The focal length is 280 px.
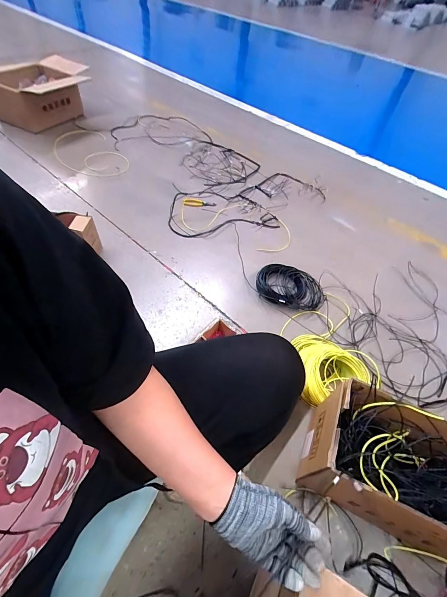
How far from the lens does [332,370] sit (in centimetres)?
90.8

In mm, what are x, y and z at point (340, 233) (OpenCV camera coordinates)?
(583, -325, 1384)

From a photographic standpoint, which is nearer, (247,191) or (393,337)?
(393,337)

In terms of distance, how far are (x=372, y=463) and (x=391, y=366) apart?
1.435 ft

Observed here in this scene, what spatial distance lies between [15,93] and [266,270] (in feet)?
5.661

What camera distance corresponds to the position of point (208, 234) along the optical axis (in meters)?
1.293

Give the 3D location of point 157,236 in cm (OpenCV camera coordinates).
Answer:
(-30.4, -28.9, 128.9)

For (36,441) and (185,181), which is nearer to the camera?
(36,441)

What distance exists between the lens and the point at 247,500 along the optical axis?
33.7 cm

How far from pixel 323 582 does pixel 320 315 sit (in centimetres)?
76.8

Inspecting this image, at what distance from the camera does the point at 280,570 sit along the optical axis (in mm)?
349

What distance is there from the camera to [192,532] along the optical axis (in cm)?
63.1

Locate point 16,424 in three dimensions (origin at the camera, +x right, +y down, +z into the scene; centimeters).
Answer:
(-13.2, 8.0, 17.8)

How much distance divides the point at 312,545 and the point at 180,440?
0.727 ft

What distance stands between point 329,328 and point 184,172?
3.748 feet

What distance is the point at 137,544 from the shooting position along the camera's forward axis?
0.614 m

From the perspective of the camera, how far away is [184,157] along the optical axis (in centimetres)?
160.5

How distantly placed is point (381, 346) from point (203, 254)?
30.74 inches

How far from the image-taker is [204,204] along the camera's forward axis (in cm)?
139.2

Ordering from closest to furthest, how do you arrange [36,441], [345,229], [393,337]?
1. [36,441]
2. [393,337]
3. [345,229]

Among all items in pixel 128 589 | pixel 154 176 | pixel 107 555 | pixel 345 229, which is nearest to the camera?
pixel 107 555

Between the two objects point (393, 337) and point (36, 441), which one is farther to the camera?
point (393, 337)

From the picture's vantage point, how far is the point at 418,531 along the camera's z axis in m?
0.574
